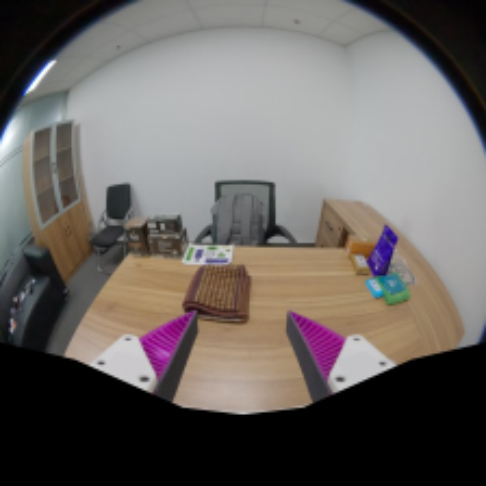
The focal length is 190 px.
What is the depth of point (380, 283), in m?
0.553
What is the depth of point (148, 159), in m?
1.593
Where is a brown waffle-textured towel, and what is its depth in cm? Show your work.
Position in the image: (215, 291)
Edge pixels: (187, 292), (248, 292)
Apparent size = 248 - 187 = 61 px
True size ≈ 17.8 cm
Distance from the camera = focal length · true size / apparent size = 190 · 17.8 / 61 = 55.4 cm
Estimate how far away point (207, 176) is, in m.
1.714
